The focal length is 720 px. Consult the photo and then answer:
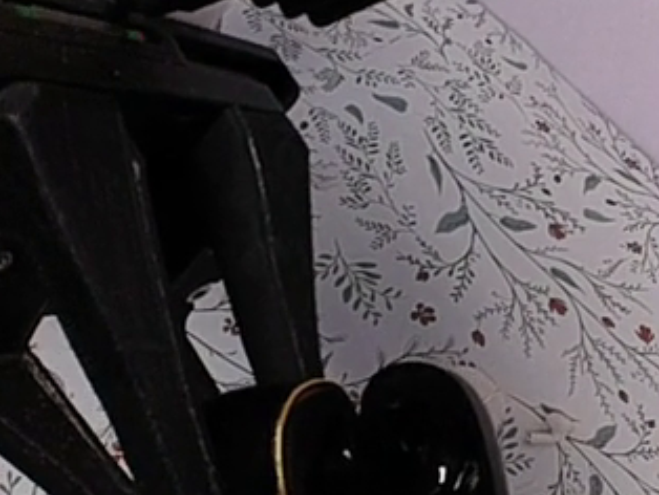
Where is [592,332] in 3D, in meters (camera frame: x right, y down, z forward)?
(0.186, 0.060, 0.481)

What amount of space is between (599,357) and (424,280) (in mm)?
134

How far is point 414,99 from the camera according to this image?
1.961 ft

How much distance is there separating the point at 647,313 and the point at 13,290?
49.3 cm

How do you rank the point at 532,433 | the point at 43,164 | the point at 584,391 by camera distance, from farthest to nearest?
the point at 584,391 → the point at 532,433 → the point at 43,164

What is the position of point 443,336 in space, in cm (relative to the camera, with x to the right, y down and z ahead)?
(7.3, 5.7, 45.3)

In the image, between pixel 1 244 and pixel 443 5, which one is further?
pixel 443 5

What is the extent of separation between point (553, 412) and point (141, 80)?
386 millimetres

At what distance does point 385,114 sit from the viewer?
57.8cm

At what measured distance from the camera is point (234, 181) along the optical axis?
0.419ft

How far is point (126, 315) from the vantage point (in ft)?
0.316

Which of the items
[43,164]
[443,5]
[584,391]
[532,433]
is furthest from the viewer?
[443,5]

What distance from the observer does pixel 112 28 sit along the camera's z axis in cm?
11.8

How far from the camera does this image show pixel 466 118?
599mm

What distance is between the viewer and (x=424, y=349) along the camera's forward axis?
1.449ft

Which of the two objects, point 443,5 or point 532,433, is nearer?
point 532,433

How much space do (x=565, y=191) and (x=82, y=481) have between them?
0.525 metres

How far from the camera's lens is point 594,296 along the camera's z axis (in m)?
0.504

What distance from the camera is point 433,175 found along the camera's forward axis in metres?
0.545

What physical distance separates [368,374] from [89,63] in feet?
1.110

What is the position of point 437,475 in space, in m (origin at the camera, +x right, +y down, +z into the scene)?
(0.016, 0.035, 0.106)

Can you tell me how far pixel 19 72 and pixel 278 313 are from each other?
58 mm
